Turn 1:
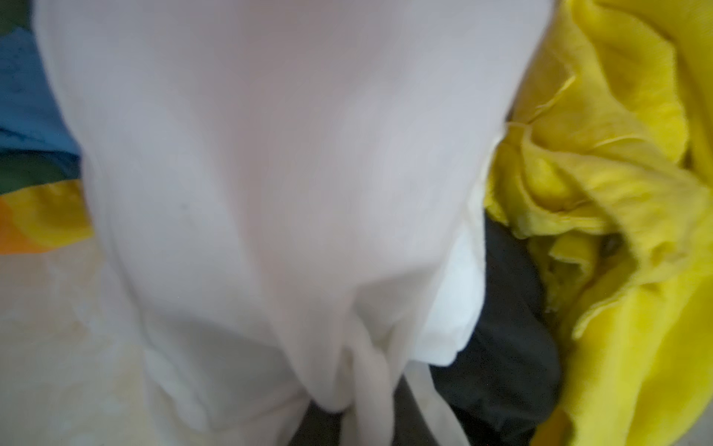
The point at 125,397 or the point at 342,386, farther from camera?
the point at 125,397
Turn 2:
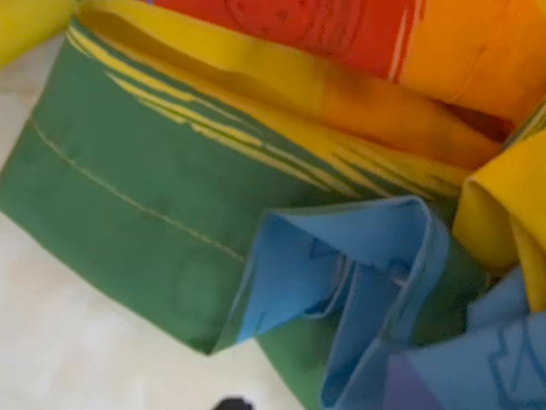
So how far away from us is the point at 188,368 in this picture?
15 cm
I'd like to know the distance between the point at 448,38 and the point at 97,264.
9 cm
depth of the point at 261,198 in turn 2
13 cm
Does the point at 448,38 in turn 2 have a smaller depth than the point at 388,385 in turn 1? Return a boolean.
false
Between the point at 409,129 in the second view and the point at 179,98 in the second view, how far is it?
5 cm
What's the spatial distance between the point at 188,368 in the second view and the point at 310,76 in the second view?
7 cm
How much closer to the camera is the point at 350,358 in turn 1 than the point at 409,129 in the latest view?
6 cm
